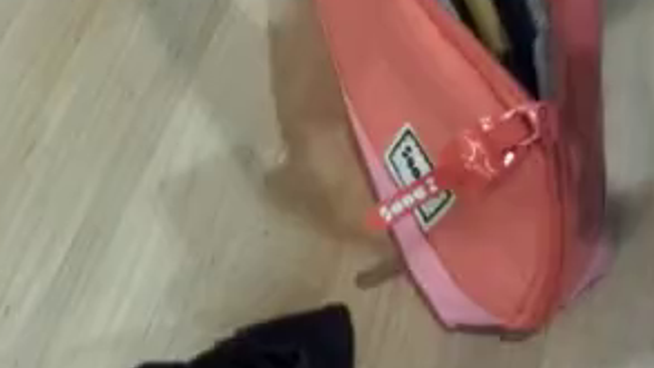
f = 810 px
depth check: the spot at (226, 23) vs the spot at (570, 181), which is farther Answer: That's the spot at (226, 23).
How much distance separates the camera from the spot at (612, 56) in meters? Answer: 0.383 meters from the camera.
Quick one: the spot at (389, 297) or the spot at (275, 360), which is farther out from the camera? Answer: It's the spot at (389, 297).
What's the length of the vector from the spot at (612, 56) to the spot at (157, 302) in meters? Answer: ~0.235 meters
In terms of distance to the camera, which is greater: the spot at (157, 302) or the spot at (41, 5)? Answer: The spot at (41, 5), it's more distant.
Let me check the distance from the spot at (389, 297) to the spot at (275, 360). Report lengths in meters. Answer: About 0.192 meters apart.
